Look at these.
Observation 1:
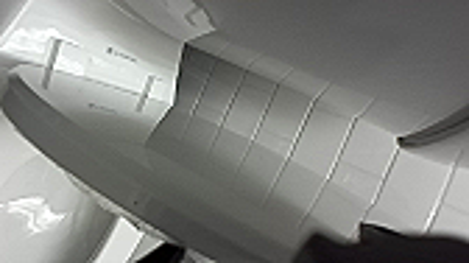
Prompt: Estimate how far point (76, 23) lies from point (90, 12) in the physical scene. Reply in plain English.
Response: Roughly 22 mm in a straight line.

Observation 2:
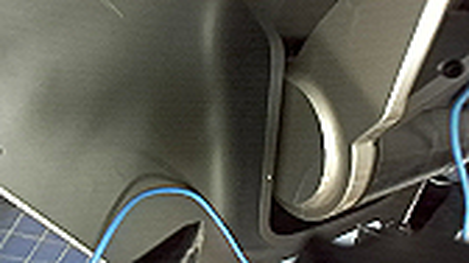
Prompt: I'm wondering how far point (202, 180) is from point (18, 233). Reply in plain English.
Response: Best guess: 465 mm.

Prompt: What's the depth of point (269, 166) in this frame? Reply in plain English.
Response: Its depth is about 197 mm.

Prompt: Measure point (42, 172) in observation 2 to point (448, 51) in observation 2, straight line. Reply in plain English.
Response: Around 234 mm, point to point.

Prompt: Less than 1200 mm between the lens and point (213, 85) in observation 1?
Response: yes

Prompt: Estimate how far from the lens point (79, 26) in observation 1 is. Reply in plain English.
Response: Its depth is about 297 mm.

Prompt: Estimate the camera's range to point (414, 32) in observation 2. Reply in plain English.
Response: 116 mm from the camera.

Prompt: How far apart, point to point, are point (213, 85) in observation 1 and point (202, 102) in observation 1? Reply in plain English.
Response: I'd say 52 mm.

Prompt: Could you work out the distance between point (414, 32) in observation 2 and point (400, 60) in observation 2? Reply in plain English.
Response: Estimated: 13 mm.

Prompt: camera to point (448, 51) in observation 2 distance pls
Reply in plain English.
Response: Approximately 114 mm.

